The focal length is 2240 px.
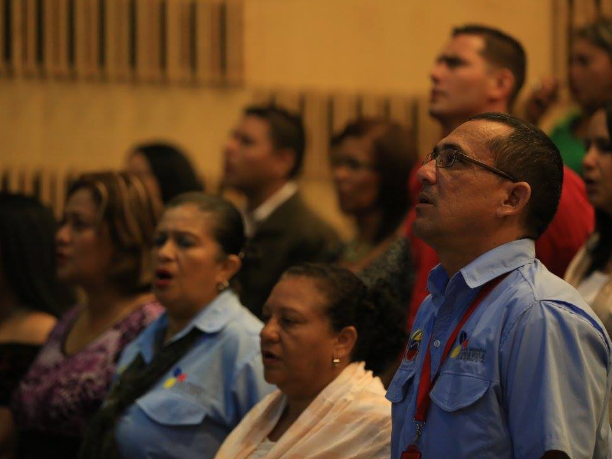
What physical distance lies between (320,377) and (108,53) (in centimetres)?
843

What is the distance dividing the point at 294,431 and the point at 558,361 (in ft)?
4.83

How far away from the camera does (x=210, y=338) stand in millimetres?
6874

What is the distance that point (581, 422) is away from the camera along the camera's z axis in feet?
13.6

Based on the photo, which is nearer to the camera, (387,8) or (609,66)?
(609,66)

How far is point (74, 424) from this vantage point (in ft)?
24.4

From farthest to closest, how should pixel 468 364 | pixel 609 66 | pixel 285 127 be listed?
1. pixel 285 127
2. pixel 609 66
3. pixel 468 364

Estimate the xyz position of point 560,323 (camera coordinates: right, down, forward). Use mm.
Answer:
(480, 178, 4228)

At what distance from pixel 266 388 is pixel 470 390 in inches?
92.8

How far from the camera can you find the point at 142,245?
324 inches

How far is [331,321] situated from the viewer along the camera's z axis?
5.90 m

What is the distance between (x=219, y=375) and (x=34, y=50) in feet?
24.8

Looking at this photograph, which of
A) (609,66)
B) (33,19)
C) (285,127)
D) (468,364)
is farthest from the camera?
(33,19)

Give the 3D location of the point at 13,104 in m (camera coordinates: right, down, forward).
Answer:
(-1.83, -0.78, 13.96)

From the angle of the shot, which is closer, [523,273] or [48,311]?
[523,273]

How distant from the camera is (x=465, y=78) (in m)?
7.48

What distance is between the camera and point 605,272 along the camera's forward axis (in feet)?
21.3

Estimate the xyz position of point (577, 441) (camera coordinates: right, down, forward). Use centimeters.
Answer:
(50, 39, 411)

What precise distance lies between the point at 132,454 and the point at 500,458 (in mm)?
2592

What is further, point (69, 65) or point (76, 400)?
point (69, 65)

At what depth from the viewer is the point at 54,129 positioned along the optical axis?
46.1 feet

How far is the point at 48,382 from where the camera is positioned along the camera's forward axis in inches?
300

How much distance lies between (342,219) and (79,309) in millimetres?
6249
